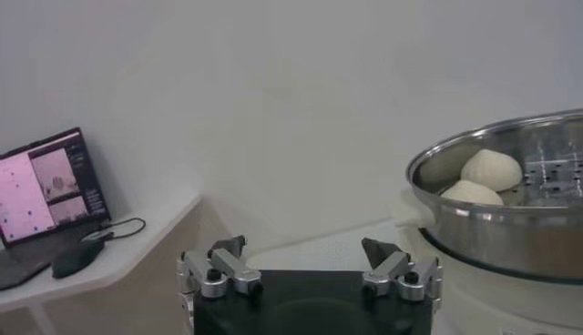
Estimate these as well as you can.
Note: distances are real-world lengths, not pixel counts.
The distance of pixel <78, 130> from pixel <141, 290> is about 49 centimeters.
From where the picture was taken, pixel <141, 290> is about 89 centimeters away.
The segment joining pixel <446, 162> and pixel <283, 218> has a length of 43 centimeters.
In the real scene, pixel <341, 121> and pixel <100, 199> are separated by 65 centimeters, point to point.
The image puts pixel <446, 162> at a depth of 47 centimeters.
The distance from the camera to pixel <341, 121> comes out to 71 centimeters.
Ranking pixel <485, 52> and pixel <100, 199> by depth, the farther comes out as pixel <100, 199>.
